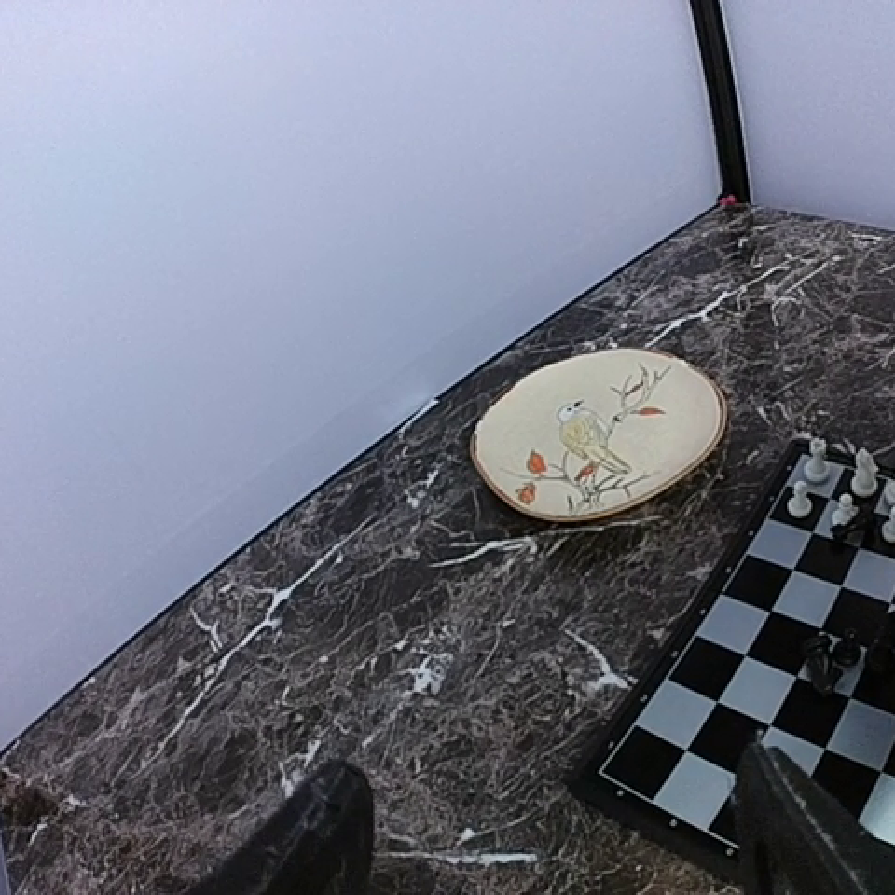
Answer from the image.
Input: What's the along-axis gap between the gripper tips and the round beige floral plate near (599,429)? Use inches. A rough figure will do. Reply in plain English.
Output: To be level with the round beige floral plate near (599,429), the gripper must still advance 16 inches.
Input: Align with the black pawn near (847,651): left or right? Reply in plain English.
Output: To center on the black pawn near (847,651), the arm must translate right.
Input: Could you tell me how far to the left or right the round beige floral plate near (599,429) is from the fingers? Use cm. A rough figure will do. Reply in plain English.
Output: The lateral move that lines the hand up with the round beige floral plate near (599,429) is 4 centimeters to the right.
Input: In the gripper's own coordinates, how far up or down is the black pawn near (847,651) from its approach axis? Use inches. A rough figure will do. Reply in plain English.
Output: The up/down offset of the black pawn near (847,651) from the tool axis, in the gripper's own frame, is 5 inches down.
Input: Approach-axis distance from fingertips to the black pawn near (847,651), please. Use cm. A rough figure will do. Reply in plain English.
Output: The along-axis distance from the fingertips to the black pawn near (847,651) works out to 17 centimeters.
